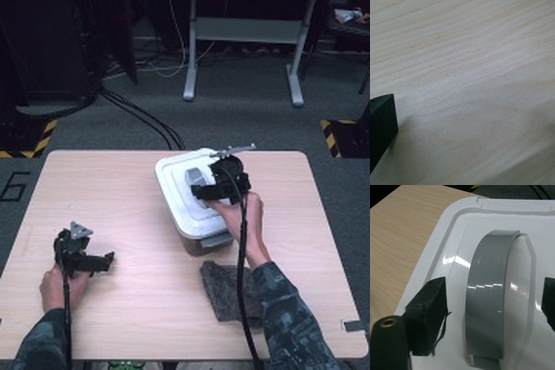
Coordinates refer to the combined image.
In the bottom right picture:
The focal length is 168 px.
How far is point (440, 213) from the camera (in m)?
0.406
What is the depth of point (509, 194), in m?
1.439
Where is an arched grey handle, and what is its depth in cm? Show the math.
Location: (490, 281)
Edge pixels: (466, 295), (503, 300)
Span in pixels = sqrt((503 - 466)^2 + (300 - 295)^2) = 37 px
True span: about 2.4 cm
Depth = focal length * true span / span in pixels = 168 * 2.4 / 37 = 10.9 cm
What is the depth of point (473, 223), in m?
0.203
